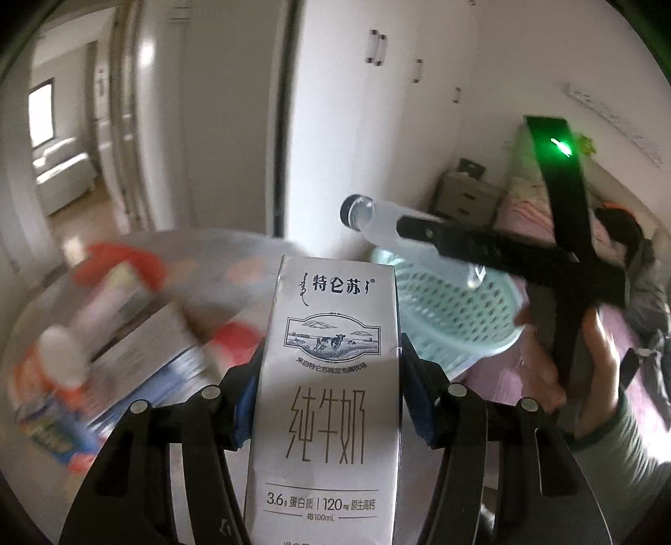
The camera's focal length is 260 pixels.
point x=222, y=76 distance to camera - 503 mm
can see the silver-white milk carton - 1
